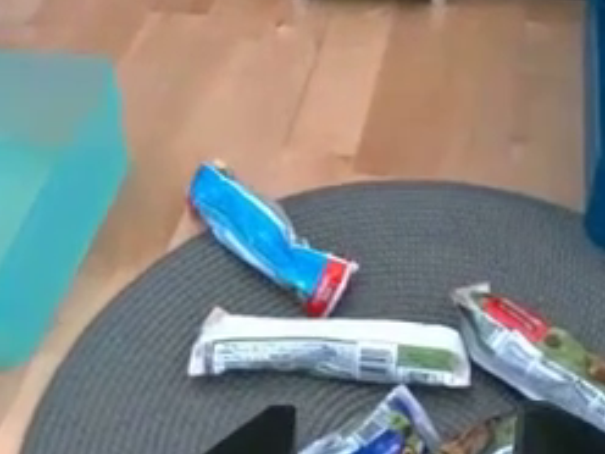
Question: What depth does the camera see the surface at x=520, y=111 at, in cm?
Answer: 51.7 centimetres

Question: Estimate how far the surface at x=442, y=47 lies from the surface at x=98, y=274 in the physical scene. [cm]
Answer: 28.9 centimetres

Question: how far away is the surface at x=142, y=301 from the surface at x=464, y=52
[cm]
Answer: 28.9 centimetres

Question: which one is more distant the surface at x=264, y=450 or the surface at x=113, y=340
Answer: The surface at x=113, y=340

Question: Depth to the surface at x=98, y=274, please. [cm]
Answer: 45.3 centimetres

